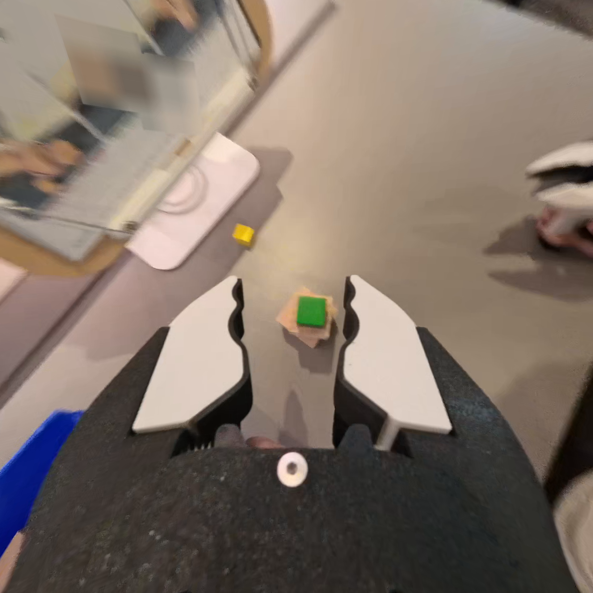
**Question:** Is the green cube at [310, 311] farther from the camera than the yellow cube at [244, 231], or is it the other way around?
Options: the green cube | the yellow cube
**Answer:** the yellow cube

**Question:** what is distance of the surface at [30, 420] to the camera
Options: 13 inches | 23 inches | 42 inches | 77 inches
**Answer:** 13 inches

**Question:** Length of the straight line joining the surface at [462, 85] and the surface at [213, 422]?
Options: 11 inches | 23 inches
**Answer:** 23 inches

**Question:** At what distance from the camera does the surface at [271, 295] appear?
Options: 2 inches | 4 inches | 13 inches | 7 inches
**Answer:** 13 inches

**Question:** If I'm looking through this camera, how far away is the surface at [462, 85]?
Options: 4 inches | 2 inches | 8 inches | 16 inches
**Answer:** 16 inches

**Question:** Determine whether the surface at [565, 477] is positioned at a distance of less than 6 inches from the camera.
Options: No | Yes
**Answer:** No

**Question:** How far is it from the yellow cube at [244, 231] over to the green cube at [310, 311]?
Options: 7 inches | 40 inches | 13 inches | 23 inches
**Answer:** 7 inches

